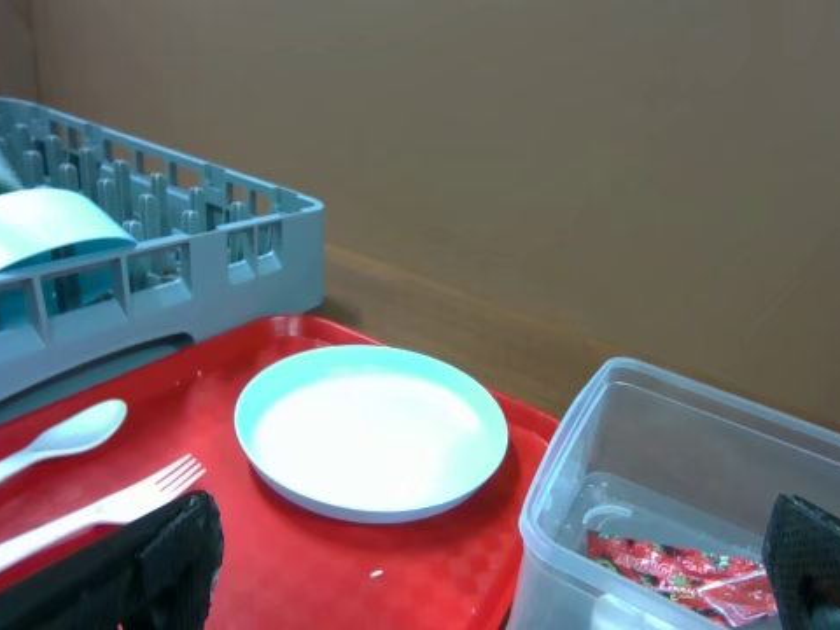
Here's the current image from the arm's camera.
The three-part move needed to put the fingertips on the shiny red snack wrapper is 125 millimetres right, 202 millimetres down and 157 millimetres forward.
From the lens, the white plastic spoon is about 335 millimetres away.
The white plastic spoon is positioned to the gripper's left.
